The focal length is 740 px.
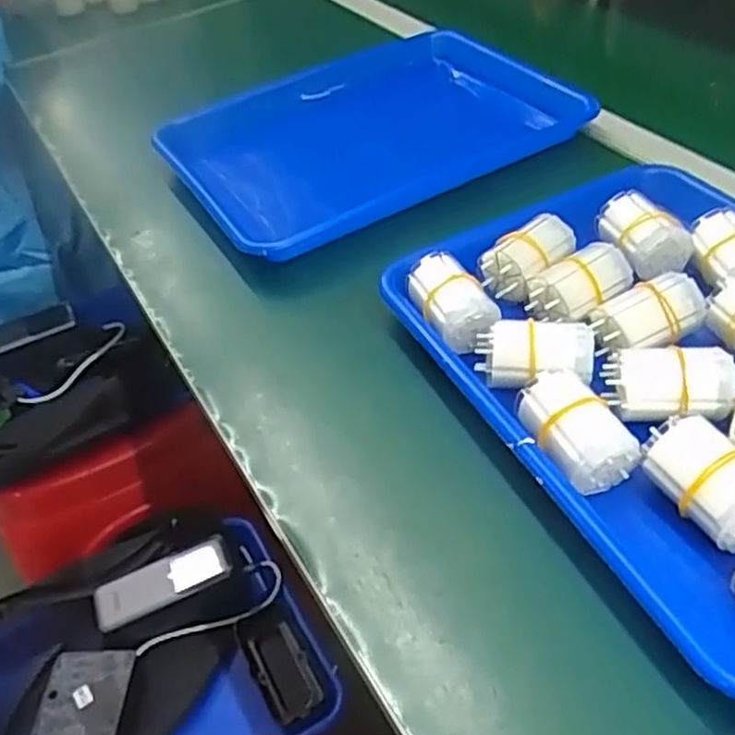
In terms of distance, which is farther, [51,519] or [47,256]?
[47,256]

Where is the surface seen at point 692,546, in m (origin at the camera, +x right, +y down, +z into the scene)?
(0.155, 0.085, 0.346)

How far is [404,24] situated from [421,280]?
59.6 cm

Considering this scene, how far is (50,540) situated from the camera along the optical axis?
0.813 metres

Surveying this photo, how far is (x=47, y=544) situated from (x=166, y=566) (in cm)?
18.8

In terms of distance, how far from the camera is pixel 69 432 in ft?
2.514

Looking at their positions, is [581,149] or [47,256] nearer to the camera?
[581,149]

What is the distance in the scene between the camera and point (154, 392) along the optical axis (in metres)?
0.799

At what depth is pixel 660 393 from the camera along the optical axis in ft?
1.245

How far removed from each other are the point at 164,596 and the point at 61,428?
215mm

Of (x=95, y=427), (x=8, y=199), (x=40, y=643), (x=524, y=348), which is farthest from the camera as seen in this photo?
(x=8, y=199)

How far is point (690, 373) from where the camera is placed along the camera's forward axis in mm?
387

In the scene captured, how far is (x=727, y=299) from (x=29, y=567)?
733mm

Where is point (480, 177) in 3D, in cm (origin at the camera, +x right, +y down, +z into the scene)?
(9.4, -15.7, 60.9)

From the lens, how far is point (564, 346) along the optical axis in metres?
0.406

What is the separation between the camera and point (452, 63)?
0.763m

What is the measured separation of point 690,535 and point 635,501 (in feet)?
0.101

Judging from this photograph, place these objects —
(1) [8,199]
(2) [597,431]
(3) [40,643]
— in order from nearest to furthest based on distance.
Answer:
(2) [597,431] < (3) [40,643] < (1) [8,199]

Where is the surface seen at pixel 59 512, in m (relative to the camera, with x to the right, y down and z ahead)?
(-0.333, 0.157, 0.812)

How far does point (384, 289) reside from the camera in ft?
1.564

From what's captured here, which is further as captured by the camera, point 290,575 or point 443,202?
point 290,575

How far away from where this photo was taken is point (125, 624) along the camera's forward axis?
0.688 metres

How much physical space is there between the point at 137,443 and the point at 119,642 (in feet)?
0.687
